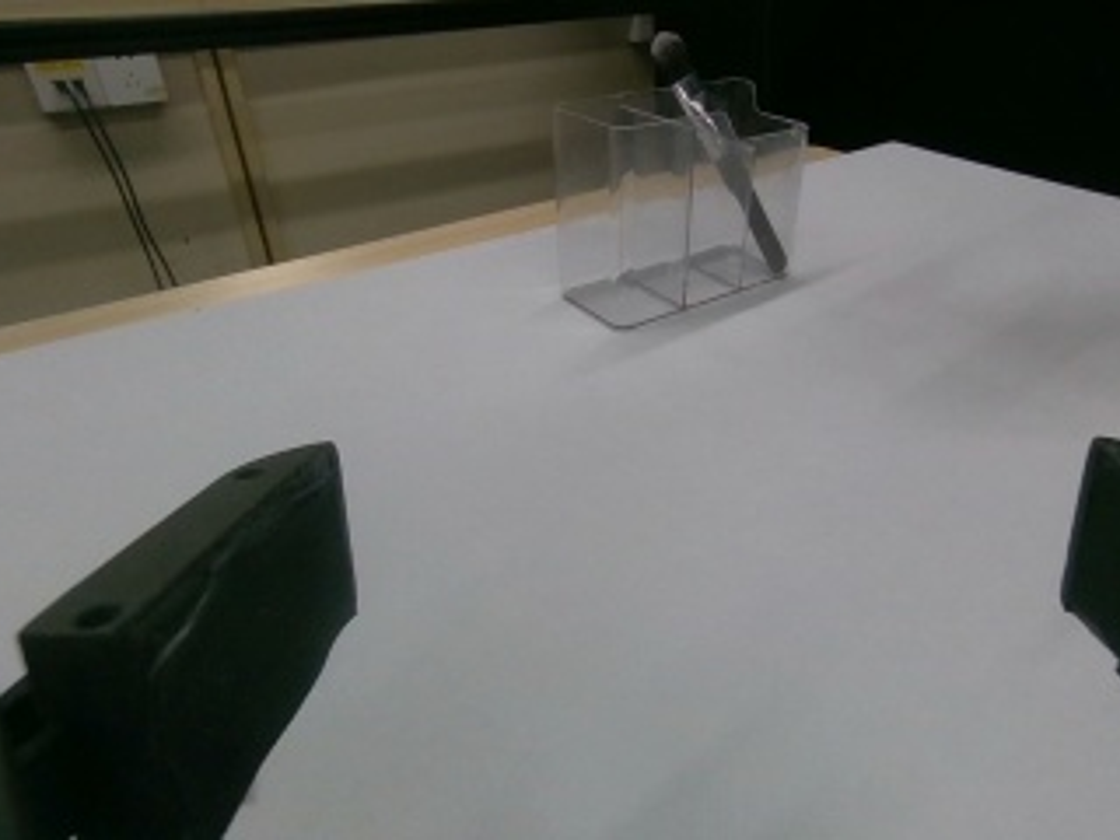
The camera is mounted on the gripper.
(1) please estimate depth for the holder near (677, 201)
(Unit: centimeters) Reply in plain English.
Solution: The holder near (677, 201) is at a depth of 36.7 cm.
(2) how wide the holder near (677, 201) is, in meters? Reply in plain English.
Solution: The true width of the holder near (677, 201) is 0.132 m.
